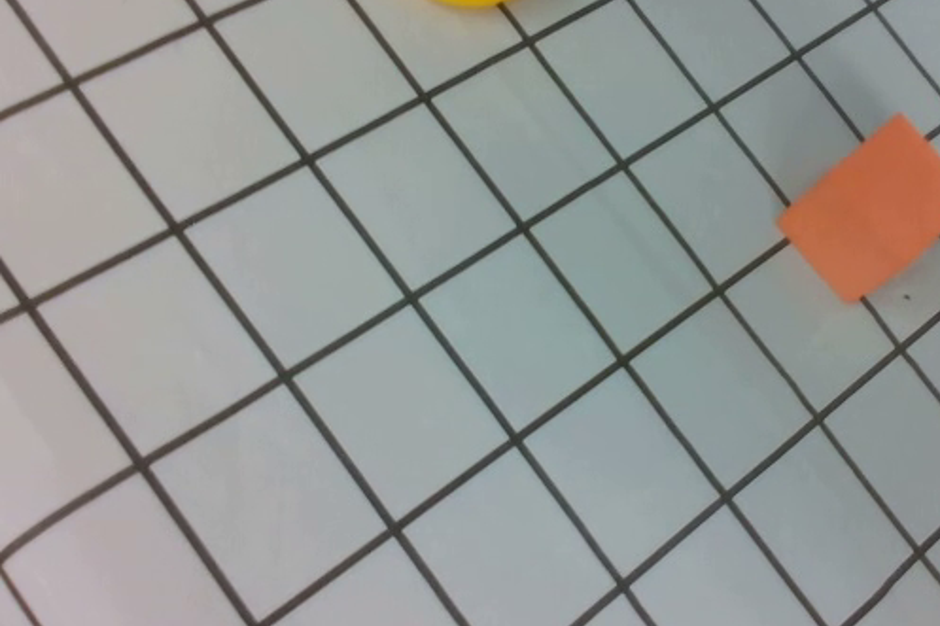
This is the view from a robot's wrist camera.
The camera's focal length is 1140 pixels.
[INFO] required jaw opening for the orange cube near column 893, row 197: 5 centimeters
